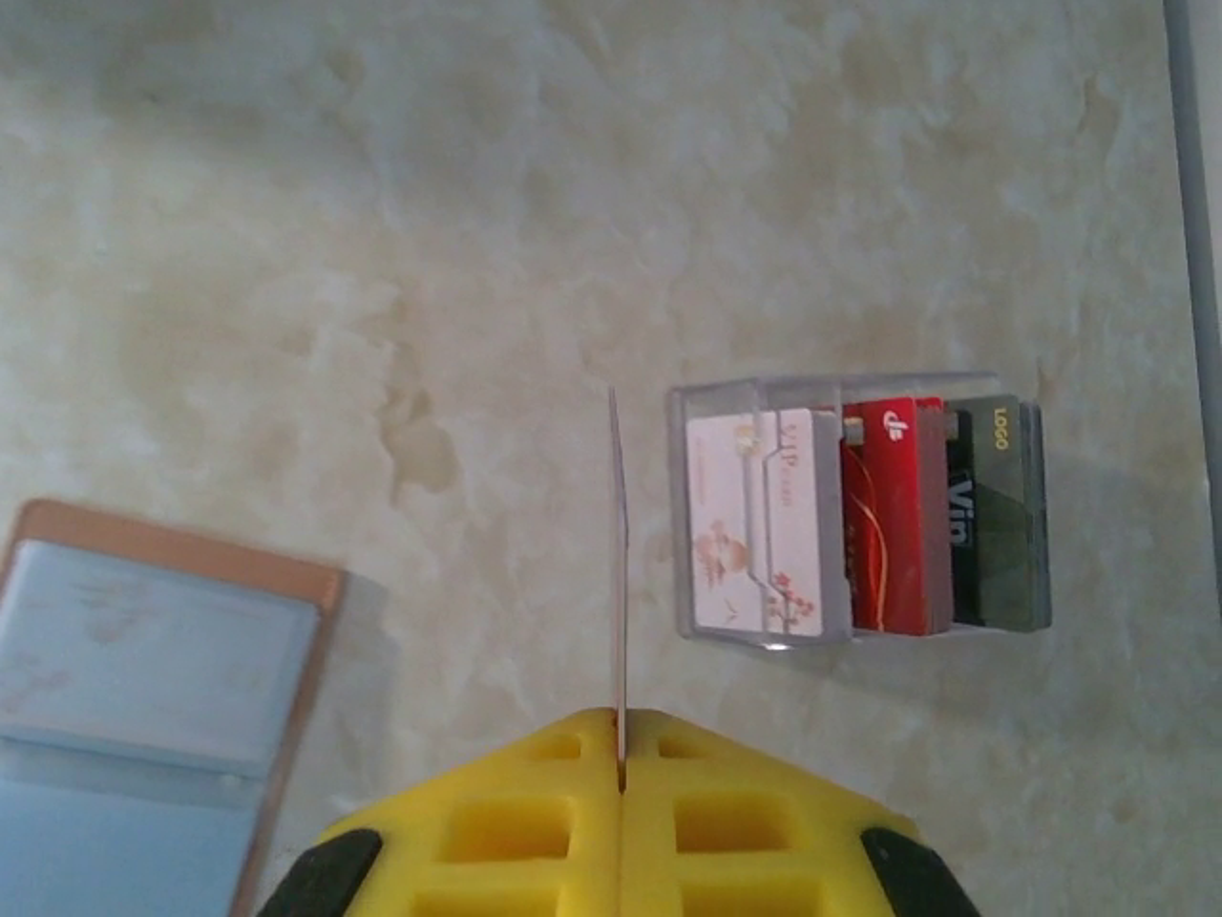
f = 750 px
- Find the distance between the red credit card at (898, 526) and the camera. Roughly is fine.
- 28 cm
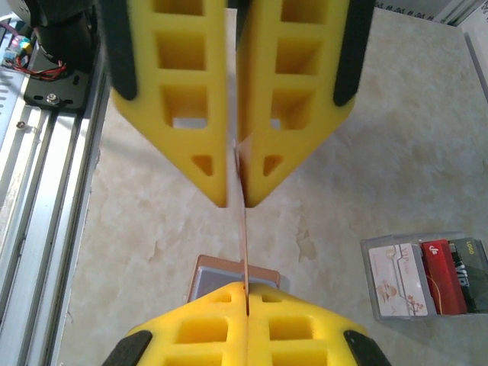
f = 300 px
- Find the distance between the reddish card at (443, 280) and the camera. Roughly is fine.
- 36 cm
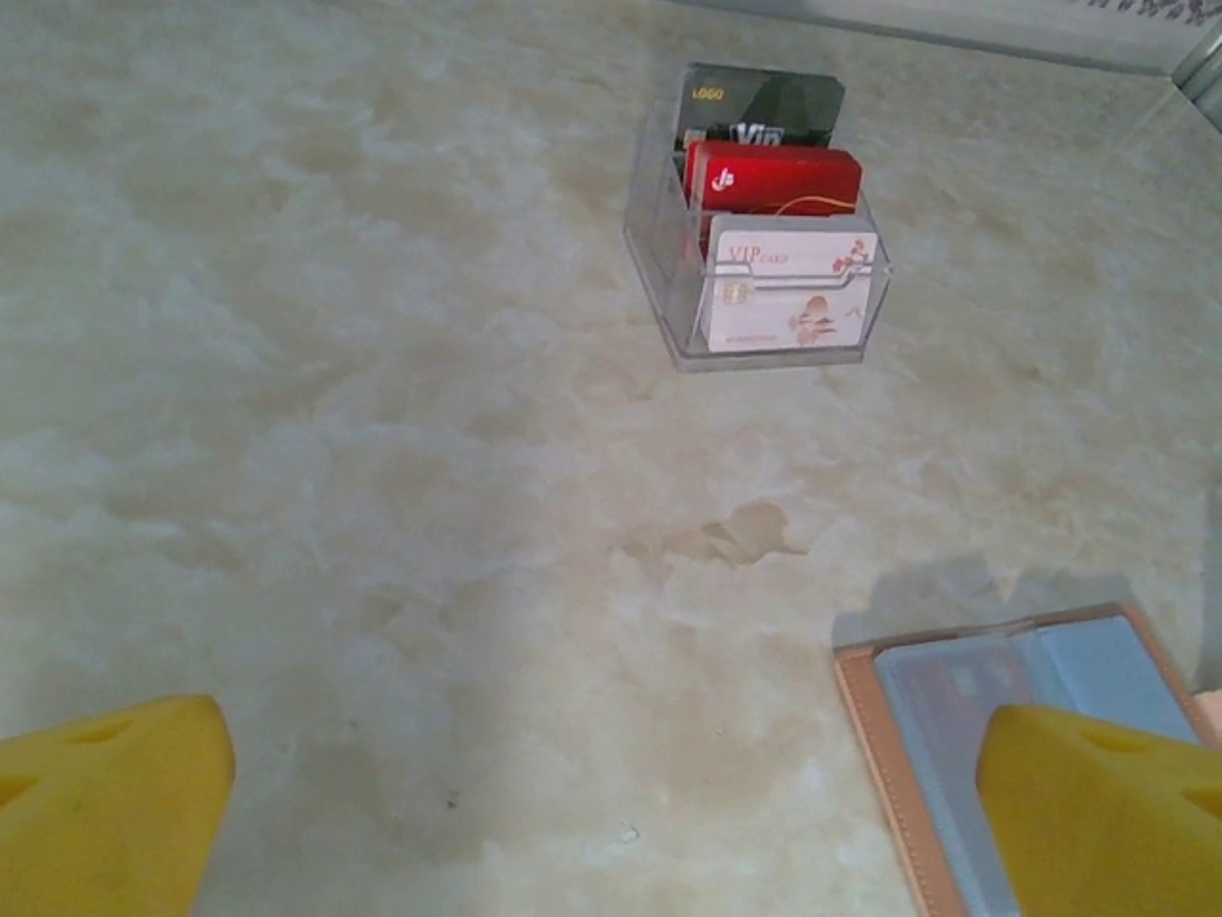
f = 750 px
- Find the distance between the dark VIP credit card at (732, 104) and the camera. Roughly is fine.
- 35 cm
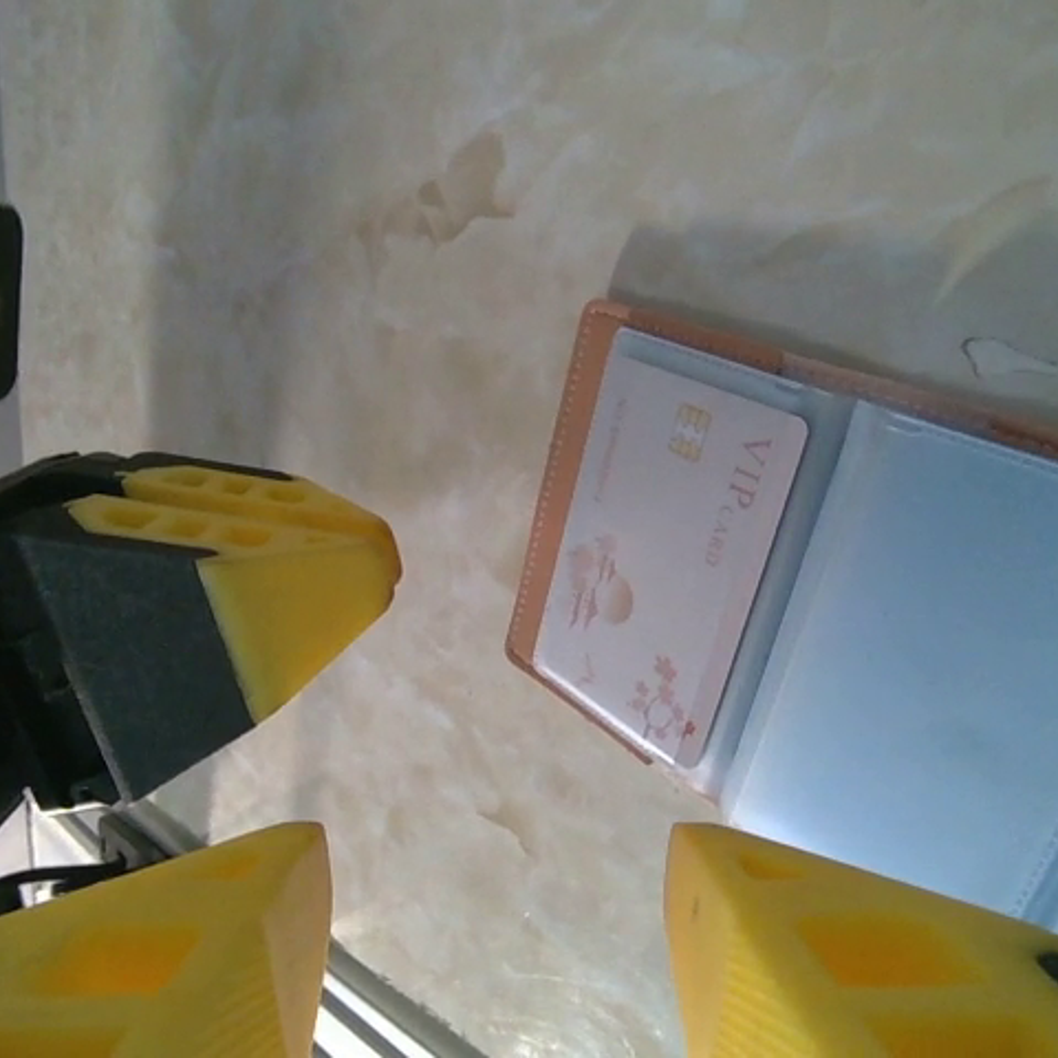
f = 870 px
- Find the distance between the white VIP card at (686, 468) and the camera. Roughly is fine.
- 20 cm
